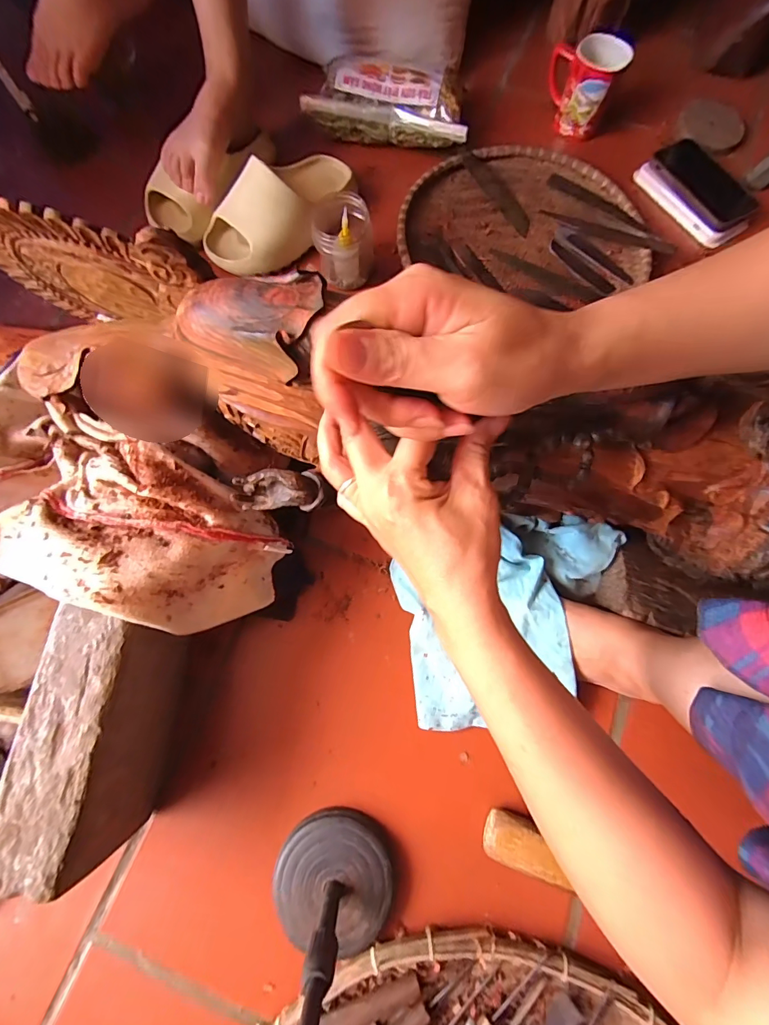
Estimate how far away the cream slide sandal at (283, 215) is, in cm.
55.5
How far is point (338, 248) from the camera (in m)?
0.50
